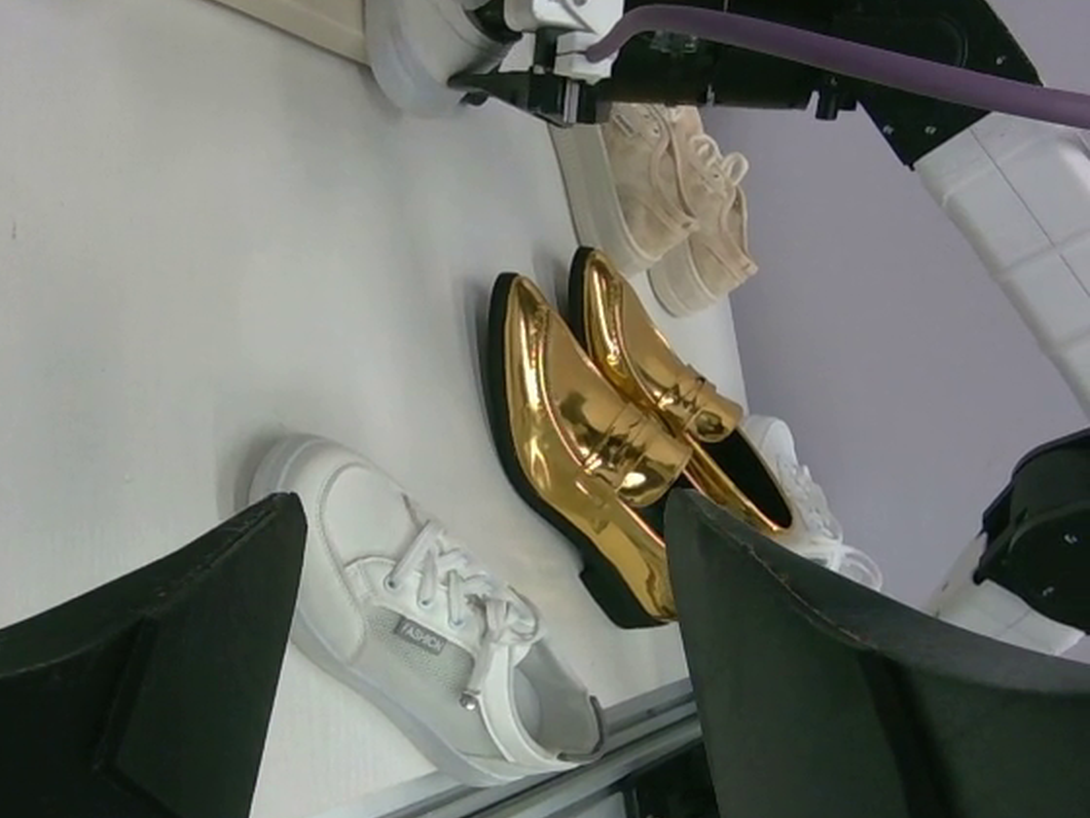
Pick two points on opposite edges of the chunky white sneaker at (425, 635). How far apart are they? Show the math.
Real span ≈ 22.4 cm
Edges: (254, 483), (574, 767)
Span in the image = √((574 − 254)² + (767 − 483)²) = 428 px
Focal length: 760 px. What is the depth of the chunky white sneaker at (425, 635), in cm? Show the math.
Depth = focal length × real span ÷ span in the image = 760 × 22.4 ÷ 428 = 39.8 cm
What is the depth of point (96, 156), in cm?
35.8
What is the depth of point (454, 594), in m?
0.378
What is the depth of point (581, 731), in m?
0.417
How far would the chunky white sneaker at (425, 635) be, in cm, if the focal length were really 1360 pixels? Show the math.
Depth = focal length × real span ÷ span in the image = 1360 × 22.4 ÷ 428 = 71.2 cm
